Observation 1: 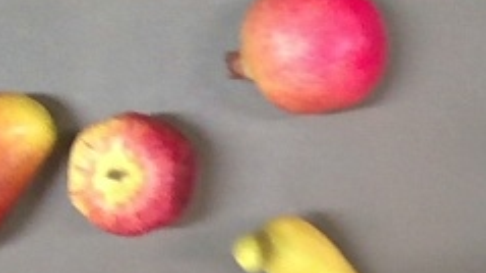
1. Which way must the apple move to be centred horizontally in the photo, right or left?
right
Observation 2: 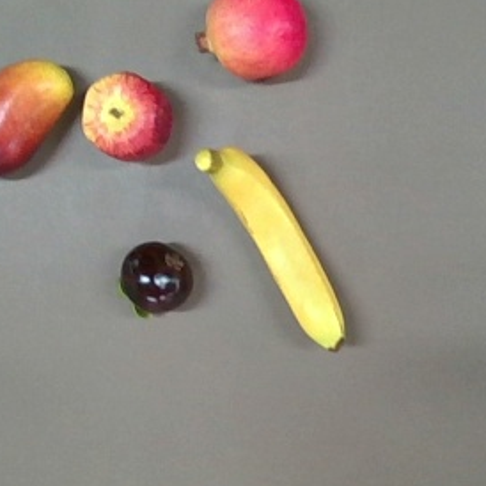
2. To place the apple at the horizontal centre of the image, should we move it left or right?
right
